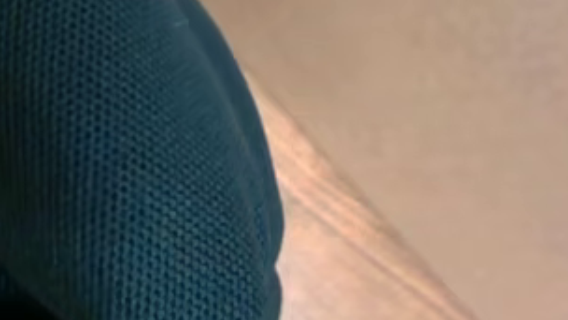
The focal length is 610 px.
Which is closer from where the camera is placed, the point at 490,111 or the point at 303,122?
the point at 490,111

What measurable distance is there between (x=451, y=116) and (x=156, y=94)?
1.082 ft

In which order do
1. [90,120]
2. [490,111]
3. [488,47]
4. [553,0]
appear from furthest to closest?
[490,111], [488,47], [553,0], [90,120]

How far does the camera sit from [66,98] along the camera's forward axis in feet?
0.218

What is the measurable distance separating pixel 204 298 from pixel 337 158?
426 millimetres

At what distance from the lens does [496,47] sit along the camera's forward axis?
32.2cm

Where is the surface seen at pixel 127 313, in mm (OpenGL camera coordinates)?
(-18, -17, -68)

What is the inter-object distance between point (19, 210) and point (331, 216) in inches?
17.32

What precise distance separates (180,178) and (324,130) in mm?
402

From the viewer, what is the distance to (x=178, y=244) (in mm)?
69

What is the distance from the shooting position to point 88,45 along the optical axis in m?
0.068

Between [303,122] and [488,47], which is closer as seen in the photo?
[488,47]

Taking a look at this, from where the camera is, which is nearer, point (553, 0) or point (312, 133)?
point (553, 0)

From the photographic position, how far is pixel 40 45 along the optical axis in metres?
0.066

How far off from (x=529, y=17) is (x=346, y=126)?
17.4 centimetres

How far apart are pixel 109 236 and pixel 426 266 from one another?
0.514 m

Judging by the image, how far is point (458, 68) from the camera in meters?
0.346

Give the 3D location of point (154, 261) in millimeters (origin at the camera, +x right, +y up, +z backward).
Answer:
(-15, -11, -68)

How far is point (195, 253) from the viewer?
7.0 centimetres

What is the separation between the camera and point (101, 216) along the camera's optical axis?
0.067 metres

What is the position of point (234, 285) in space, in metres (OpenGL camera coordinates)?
(-0.006, -0.015, -0.074)

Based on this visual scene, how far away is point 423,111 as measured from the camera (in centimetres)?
39.2

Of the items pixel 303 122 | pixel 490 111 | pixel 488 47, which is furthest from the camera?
pixel 303 122
